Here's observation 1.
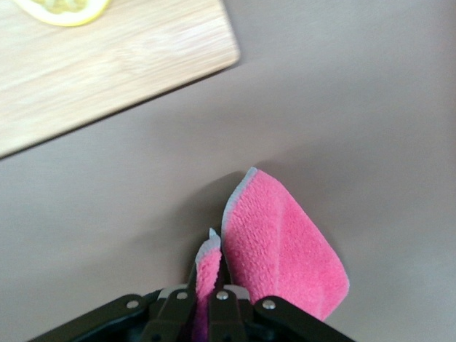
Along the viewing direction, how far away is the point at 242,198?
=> 18.2 centimeters
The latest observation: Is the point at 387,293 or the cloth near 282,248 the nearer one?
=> The cloth near 282,248
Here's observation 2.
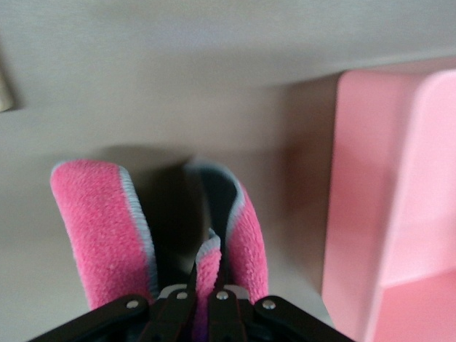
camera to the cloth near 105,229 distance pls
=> 16.2 centimeters
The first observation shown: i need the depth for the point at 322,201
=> 24.4 centimeters
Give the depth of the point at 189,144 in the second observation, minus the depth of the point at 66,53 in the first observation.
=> 7.5 centimeters
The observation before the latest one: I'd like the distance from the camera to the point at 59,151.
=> 19.9 centimeters
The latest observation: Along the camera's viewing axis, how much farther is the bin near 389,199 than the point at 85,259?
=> 4.2 centimeters
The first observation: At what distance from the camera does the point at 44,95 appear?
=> 18.0 centimeters
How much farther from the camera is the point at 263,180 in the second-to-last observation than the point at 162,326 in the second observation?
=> 10.5 centimeters
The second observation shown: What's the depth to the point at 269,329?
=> 10.3 centimeters
